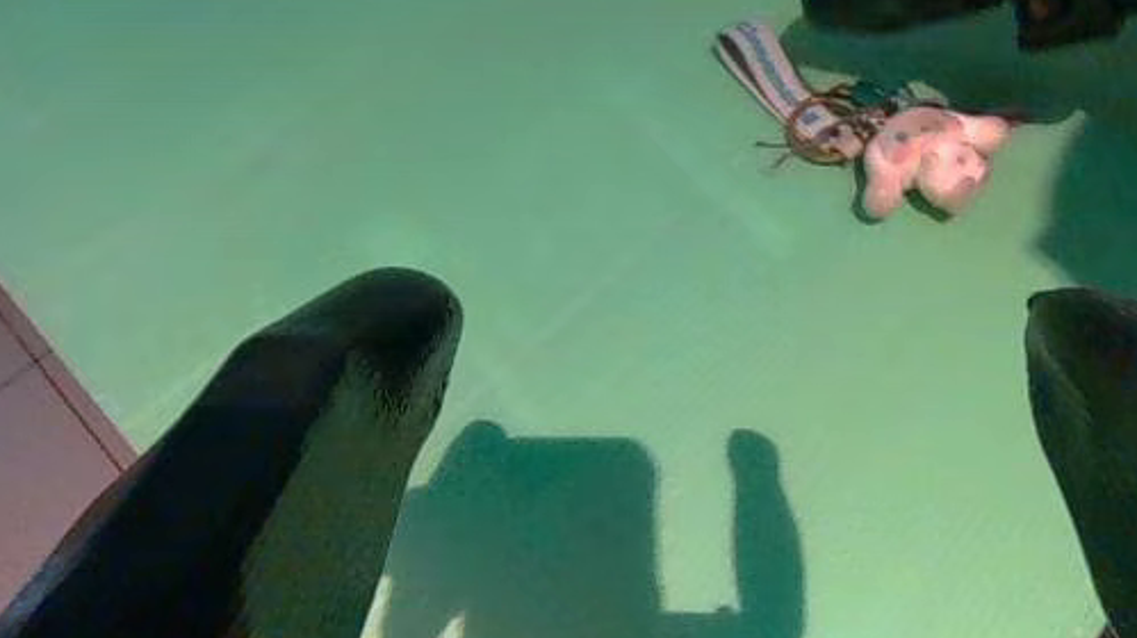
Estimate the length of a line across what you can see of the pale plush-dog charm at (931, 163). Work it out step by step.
Actual size ≈ 3.9 cm
Edges: (864, 160), (989, 166)
Apparent size = √((989 - 864)² + (166 - 160)²) = 125 px
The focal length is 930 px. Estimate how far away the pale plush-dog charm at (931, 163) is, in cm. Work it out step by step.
Distance = focal length · actual size / apparent size = 930 · 3.9 / 125 = 29.0 cm
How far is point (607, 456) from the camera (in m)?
0.259
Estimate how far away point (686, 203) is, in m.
0.306
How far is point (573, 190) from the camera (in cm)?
30.6
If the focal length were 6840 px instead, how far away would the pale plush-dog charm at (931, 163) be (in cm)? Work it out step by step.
Distance = focal length · actual size / apparent size = 6840 · 3.9 / 125 = 213.4 cm
